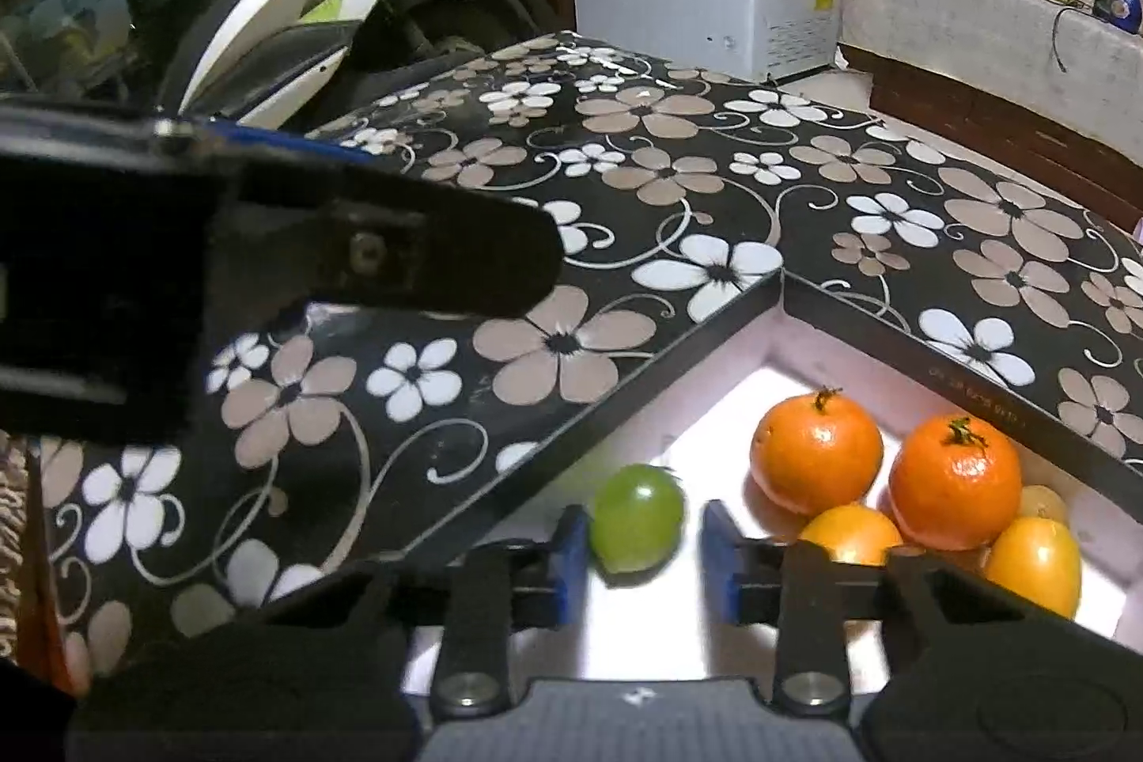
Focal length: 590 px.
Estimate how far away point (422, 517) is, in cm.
18.4
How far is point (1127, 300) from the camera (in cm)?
25.6
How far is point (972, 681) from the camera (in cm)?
5.1
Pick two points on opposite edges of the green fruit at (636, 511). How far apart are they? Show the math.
Real size ≈ 2.8 cm
Opposite edges: (633, 571), (640, 464)
Size in the image = √((640 - 633)² + (571 - 464)²) = 107 px
